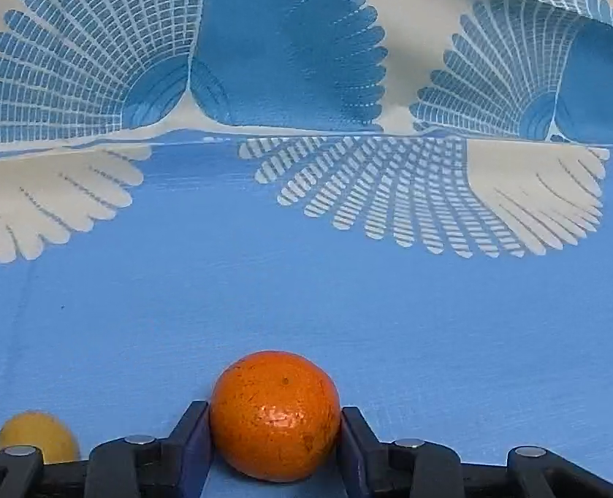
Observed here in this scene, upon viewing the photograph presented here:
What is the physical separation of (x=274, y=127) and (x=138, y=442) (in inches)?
11.03

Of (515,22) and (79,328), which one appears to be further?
(515,22)

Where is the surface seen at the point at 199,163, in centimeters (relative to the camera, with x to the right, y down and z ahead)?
(-5.8, -4.7, 29.4)

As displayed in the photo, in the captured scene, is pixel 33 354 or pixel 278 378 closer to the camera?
pixel 278 378

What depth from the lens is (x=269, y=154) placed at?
0.31 meters

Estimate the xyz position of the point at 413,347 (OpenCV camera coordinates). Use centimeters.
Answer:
(4.0, 3.6, 20.0)

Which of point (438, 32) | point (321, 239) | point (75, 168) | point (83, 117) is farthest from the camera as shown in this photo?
point (438, 32)

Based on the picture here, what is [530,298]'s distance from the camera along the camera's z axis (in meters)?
0.23

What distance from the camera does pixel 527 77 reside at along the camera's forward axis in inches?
15.49

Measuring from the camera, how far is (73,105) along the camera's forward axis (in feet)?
1.02

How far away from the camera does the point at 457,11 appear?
0.35 m

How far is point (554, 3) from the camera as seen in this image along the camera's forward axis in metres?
0.37

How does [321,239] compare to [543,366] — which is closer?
[543,366]

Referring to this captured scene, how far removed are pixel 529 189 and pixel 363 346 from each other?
0.604ft

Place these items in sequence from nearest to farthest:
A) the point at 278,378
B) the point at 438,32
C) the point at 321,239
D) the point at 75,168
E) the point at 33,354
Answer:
1. the point at 278,378
2. the point at 33,354
3. the point at 321,239
4. the point at 75,168
5. the point at 438,32

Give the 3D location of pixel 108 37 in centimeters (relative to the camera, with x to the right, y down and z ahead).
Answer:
(-11.8, -13.1, 30.1)

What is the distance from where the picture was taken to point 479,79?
37.8cm

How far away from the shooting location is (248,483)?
0.459 feet

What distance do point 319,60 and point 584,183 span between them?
19.2 centimetres

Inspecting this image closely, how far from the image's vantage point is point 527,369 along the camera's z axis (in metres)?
0.20

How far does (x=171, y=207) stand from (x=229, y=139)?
7.9cm

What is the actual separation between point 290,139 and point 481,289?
152mm

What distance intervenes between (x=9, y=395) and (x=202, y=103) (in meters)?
0.23
